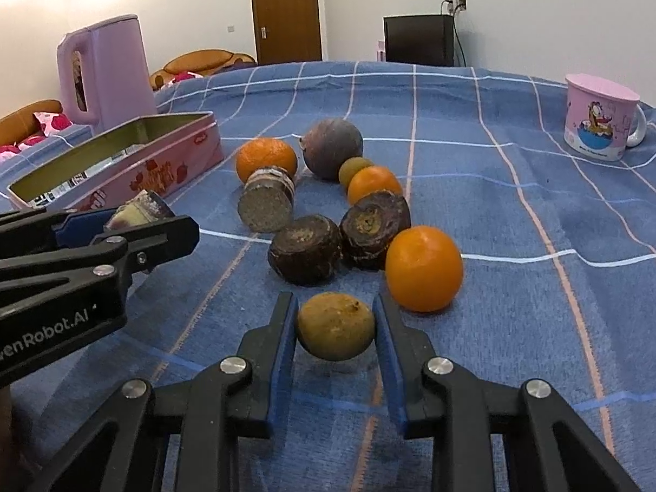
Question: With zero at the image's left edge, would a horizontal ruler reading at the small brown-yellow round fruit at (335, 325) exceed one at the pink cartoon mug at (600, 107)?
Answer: No

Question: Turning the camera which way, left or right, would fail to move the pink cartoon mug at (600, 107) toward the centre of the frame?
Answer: Left

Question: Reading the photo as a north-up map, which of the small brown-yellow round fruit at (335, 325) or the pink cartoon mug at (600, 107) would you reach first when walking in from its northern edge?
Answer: The pink cartoon mug

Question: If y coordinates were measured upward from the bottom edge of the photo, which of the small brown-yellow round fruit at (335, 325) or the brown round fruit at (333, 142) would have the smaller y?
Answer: The small brown-yellow round fruit

